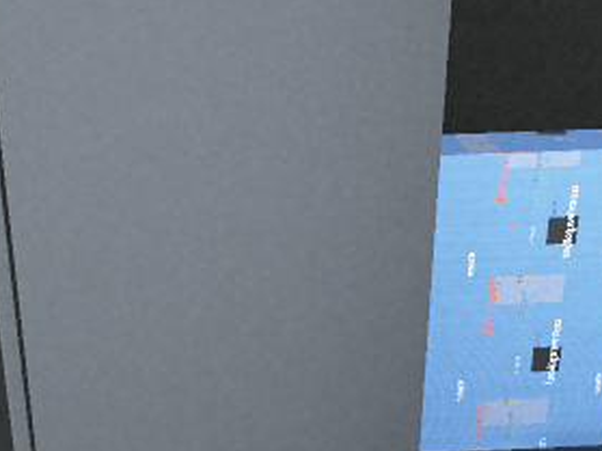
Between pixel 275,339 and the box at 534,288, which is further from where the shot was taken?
The box at 534,288.
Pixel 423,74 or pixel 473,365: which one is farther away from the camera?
Pixel 473,365.
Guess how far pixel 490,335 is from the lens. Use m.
0.824 meters.
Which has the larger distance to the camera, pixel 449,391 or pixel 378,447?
Pixel 449,391.
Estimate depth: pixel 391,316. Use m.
0.615 meters.
